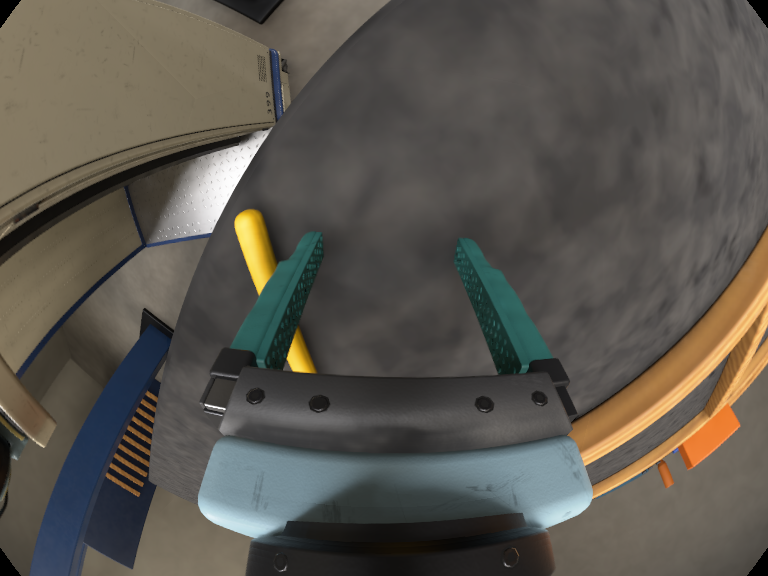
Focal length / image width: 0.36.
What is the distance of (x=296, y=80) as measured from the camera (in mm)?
734

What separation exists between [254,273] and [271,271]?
1.1cm

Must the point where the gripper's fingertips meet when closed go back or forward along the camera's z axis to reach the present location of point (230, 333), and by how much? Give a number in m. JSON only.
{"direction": "forward", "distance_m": 0.044}

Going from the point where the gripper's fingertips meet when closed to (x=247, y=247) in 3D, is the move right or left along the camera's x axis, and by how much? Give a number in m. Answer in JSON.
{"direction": "left", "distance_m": 0.083}

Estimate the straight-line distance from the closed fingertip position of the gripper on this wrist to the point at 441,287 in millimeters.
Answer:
46

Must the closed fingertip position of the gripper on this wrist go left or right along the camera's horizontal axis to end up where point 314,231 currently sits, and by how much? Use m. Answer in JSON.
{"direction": "left", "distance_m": 0.045}

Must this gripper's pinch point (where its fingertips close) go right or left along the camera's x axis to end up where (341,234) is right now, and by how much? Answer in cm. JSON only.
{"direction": "left", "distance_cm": 2.9}

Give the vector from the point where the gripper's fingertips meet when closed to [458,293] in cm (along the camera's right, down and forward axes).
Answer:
(4.7, 2.9, 2.0)

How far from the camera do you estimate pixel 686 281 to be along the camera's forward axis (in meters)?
0.177

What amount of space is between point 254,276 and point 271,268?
0.48 inches

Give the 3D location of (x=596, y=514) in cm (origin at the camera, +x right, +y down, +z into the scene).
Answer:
(343.9, 366.6, 248.3)

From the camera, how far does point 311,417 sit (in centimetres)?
5.3

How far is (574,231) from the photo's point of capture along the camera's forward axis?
0.515 ft

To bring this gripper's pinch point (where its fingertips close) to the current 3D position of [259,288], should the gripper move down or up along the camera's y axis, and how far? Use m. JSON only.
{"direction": "down", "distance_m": 0.025}

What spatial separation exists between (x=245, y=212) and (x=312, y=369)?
13.2cm

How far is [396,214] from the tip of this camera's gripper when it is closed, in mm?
20

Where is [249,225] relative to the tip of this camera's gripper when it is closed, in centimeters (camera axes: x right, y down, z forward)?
(-7.9, -1.0, -2.5)

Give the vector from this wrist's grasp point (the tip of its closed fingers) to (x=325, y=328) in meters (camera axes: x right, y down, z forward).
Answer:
(-0.047, 0.055, 0.038)

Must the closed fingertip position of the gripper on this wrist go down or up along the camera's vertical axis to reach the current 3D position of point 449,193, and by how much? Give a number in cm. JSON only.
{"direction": "up", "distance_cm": 2.8}

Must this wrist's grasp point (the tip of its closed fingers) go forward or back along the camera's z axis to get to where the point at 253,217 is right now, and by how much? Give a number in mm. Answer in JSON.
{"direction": "back", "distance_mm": 24}
